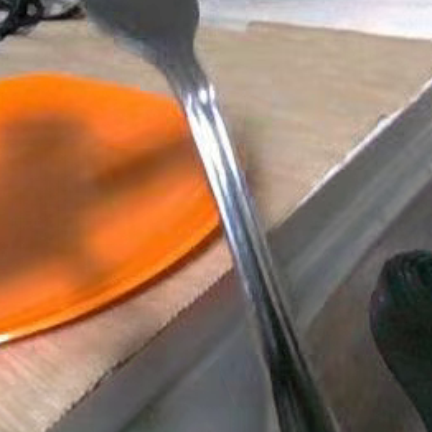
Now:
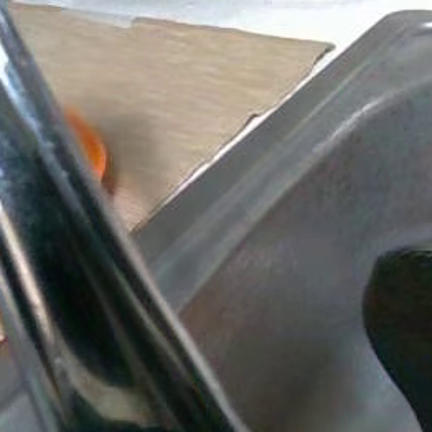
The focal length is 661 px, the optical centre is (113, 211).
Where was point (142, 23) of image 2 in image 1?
[258, 27]
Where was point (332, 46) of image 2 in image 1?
out of view
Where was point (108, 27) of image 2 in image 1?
[224, 31]
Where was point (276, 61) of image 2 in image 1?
[400, 62]
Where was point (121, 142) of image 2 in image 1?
[250, 144]
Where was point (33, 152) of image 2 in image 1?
moved
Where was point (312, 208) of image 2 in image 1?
out of view
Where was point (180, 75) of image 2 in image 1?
[302, 77]
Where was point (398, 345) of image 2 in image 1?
on the gripper
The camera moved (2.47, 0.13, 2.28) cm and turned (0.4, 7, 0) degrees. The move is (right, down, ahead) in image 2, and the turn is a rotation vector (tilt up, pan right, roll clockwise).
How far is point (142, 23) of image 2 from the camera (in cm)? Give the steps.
Same point in image 1: (258, 27)
Lens distortion: small
Without the rotation = (258, 27) rotated by (-0.4, -7, 0) degrees = (175, 35)
Shift in x = 175 - 142 = 33 px
Pixels from centre = 175 - 113 = 62 px
Depth = (focal length * move right - pixels from centre * move ahead) / shift = (661 * 2.47 - 62 * 2.28) / 33 = (1632.67 - 141.36) / 33 = 1491.31 / 33 = 45.2 cm
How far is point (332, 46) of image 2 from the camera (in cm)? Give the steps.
Same point in image 1: out of view, so can't triangulate
Depth ~ 37.2 cm
